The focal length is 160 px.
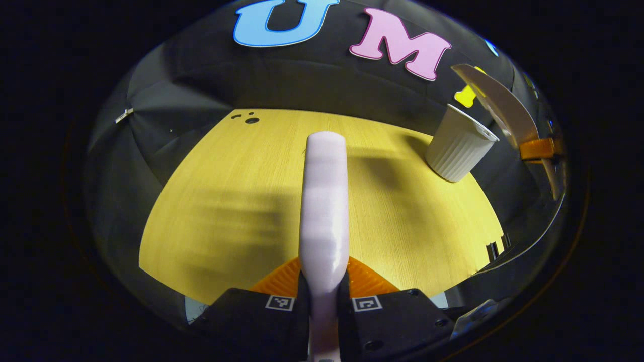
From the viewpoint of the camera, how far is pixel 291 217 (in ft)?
0.92

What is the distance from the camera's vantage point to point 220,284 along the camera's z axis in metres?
0.17

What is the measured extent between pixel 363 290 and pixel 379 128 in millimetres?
645

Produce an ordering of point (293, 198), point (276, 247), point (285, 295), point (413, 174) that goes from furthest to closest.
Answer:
point (413, 174) → point (293, 198) → point (276, 247) → point (285, 295)

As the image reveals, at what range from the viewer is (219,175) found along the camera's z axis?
0.32 m

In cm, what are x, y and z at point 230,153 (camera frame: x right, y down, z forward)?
(-24.7, -9.9, 37.5)

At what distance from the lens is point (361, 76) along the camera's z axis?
434 millimetres

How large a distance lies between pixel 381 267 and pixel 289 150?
37.2cm

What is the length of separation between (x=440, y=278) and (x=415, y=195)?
0.25 meters

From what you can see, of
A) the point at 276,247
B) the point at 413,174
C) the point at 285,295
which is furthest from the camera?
the point at 413,174

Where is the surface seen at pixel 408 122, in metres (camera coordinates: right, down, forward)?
(0.400, -0.330, 0.613)

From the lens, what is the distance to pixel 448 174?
421 mm

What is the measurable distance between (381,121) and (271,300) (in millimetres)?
749

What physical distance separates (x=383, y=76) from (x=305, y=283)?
0.66 metres

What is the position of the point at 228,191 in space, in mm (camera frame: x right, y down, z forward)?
(-195, 15, 295)

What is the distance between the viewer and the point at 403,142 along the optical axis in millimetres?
549

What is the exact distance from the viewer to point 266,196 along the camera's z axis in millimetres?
304

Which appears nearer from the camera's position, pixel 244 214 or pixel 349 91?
pixel 244 214

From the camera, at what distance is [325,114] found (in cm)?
60.5

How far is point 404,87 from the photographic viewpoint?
45.1cm

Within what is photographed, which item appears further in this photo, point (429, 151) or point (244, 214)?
point (429, 151)

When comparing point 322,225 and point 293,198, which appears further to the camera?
point 293,198

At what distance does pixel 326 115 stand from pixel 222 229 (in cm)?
58.3
